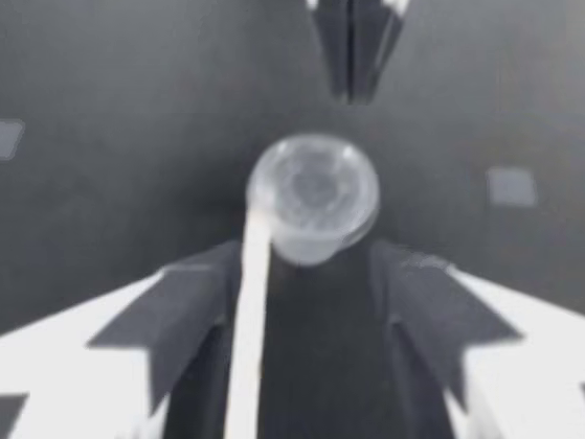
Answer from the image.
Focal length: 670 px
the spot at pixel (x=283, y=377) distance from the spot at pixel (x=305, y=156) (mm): 76
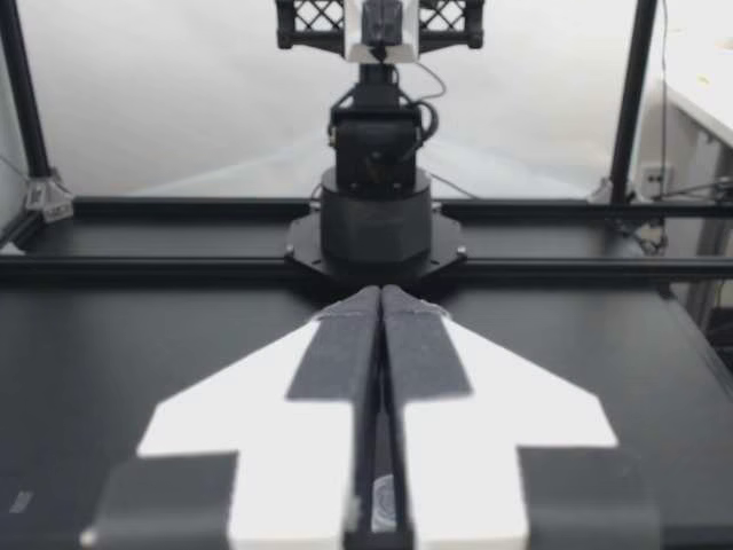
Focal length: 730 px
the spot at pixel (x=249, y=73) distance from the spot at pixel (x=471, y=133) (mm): 325
